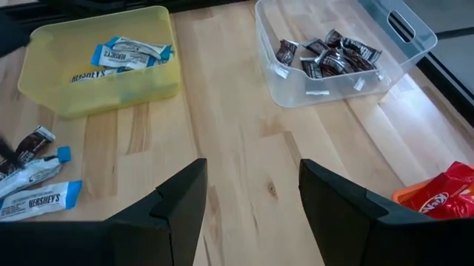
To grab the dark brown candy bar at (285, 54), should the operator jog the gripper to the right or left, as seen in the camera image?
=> right
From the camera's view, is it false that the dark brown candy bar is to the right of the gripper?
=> no
